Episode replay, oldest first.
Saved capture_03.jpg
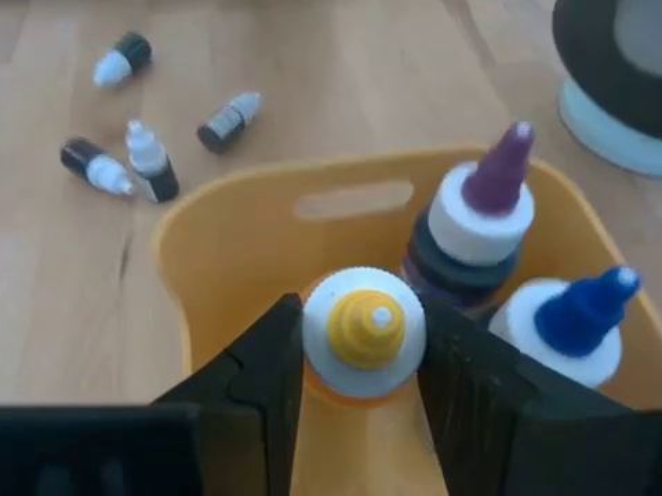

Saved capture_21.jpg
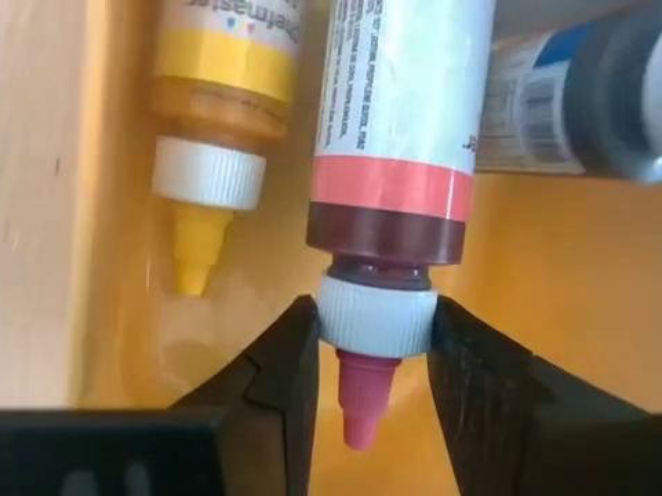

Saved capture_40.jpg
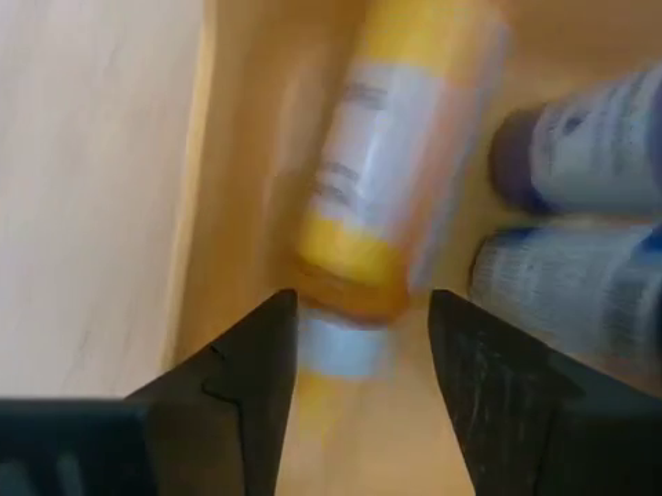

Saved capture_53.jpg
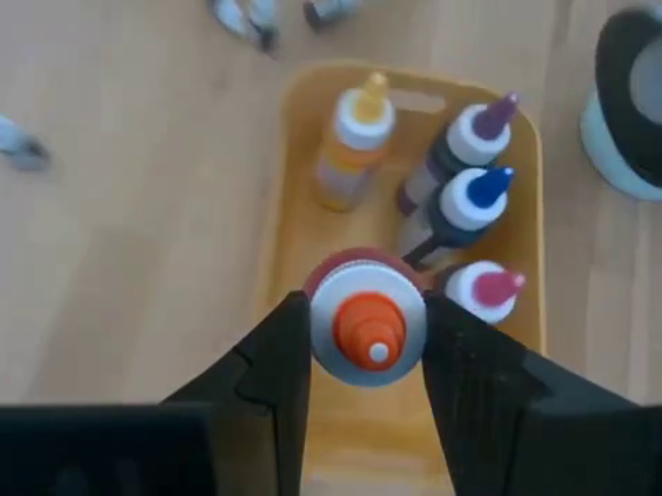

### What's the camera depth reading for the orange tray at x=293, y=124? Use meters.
0.271 m

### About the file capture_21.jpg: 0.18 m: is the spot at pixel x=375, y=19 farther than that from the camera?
No

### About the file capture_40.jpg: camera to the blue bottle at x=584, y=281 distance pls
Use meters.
0.094 m

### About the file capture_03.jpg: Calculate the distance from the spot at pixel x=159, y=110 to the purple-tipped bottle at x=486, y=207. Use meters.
0.248 m

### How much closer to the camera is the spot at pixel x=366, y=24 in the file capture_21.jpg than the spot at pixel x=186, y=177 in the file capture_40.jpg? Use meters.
0.032 m

